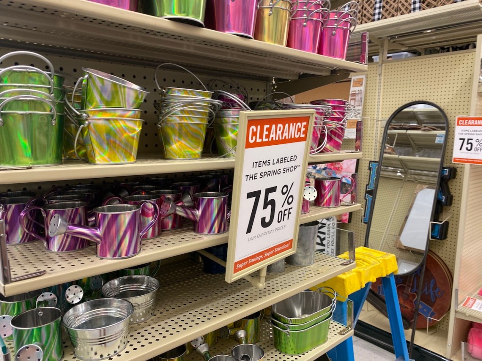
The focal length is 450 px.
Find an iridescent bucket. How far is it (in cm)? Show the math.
Location: (110, 140)
Edge pixels: (76, 140), (138, 139)
Apparent size = √((138 - 76)² + (140 - 139)²) = 62 px
Real size ≈ 10.8 cm
Distance = focal length × real size / apparent size = 450 × 10.8 / 62 = 78.4 cm
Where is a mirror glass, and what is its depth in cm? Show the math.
Location: (408, 182)
Edge pixels: (398, 273), (421, 101)
Apparent size = √((421 - 398)² + (273 - 101)²) = 174 px
Real size ≈ 78.6 cm
Distance = focal length × real size / apparent size = 450 × 78.6 / 174 = 203.3 cm
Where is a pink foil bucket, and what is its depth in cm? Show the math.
Location: (336, 35)
Edge pixels: (329, 57), (343, 12)
Apparent size = √((343 - 329)² + (57 - 12)²) = 47 px
Real size ≈ 11.0 cm
Distance = focal length × real size / apparent size = 450 × 11.0 / 47 = 105.3 cm
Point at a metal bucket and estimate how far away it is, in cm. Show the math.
Location: (108, 91)
Edge pixels: (76, 84), (145, 98)
Apparent size = √((145 - 76)² + (98 - 84)²) = 70 px
Real size ≈ 12.0 cm
Distance = focal length × real size / apparent size = 450 × 12.0 / 70 = 77.1 cm
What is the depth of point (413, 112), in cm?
200.3
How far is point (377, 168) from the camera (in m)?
2.065
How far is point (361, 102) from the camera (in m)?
2.183
